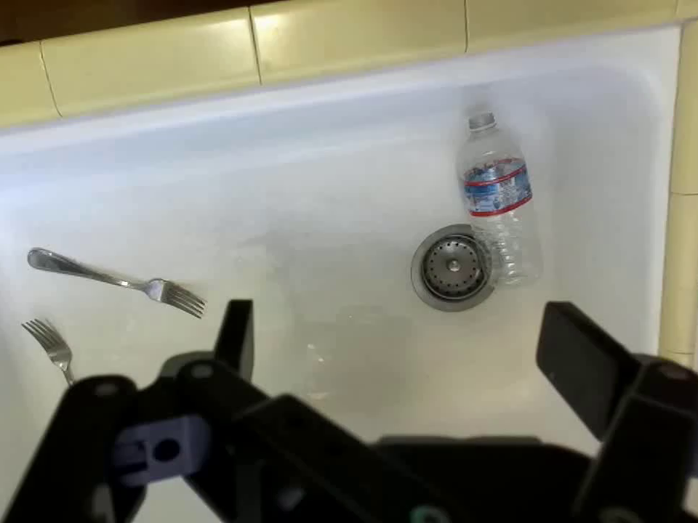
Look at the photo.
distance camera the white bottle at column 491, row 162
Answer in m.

0.571 meters

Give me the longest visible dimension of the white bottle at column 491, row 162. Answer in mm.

205 millimeters

